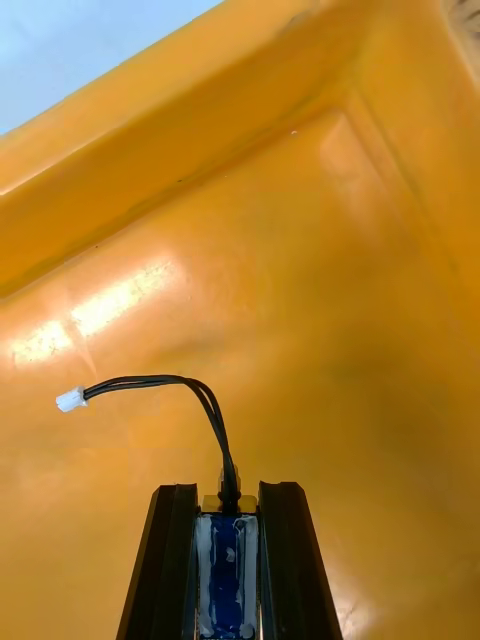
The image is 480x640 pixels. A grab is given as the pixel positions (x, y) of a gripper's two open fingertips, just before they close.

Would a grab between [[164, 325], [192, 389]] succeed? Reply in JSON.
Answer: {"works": false, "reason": "misses"}

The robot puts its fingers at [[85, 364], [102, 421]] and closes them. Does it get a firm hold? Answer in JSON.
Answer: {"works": true}

